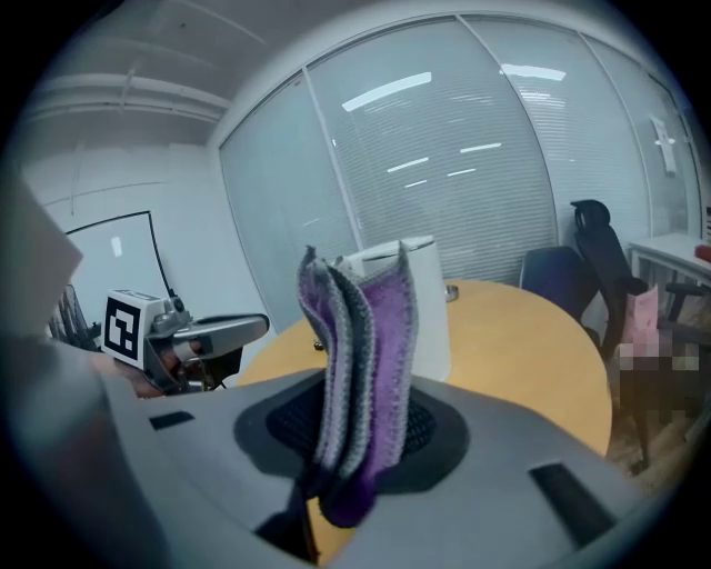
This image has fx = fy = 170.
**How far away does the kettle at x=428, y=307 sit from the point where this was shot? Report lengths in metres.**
0.222 m

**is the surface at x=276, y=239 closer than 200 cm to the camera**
yes

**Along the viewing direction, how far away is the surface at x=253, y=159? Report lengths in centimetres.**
99.1 cm

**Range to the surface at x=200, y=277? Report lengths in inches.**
41.8 in

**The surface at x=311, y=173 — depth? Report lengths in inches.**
35.2 in

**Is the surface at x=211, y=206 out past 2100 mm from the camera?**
no

